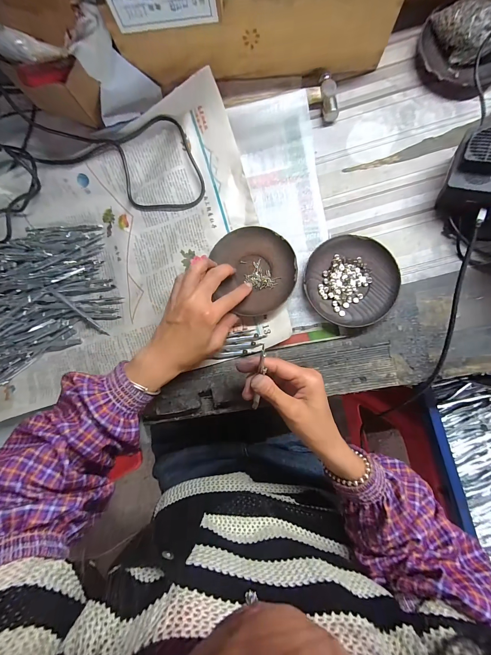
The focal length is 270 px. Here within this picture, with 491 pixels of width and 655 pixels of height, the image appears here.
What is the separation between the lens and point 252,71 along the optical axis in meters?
0.366

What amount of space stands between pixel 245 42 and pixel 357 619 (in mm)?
623

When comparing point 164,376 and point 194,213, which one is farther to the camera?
point 194,213

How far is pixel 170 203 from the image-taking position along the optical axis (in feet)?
1.222

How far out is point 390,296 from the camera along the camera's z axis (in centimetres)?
33.5

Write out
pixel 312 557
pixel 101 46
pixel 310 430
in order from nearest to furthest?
pixel 310 430 < pixel 312 557 < pixel 101 46

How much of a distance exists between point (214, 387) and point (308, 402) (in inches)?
4.99

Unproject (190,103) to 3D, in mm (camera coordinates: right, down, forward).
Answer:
(-73, -296, 350)

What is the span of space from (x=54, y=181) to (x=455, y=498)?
2.500ft

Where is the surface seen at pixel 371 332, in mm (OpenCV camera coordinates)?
(165, 6, 348)

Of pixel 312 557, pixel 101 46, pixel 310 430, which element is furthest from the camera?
pixel 101 46

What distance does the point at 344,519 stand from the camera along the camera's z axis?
13.57 inches

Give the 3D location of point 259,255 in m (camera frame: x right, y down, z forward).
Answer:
(0.019, -0.097, 0.359)

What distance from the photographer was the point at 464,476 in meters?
0.443

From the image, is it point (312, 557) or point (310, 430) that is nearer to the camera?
point (310, 430)

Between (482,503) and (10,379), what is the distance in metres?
0.758

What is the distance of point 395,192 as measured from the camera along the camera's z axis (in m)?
0.353

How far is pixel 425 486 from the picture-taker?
0.984ft

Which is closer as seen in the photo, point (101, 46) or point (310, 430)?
point (310, 430)

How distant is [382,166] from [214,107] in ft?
0.775

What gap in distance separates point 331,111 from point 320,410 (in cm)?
38.3

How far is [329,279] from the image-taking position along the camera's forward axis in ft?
1.137

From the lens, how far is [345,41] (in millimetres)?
339
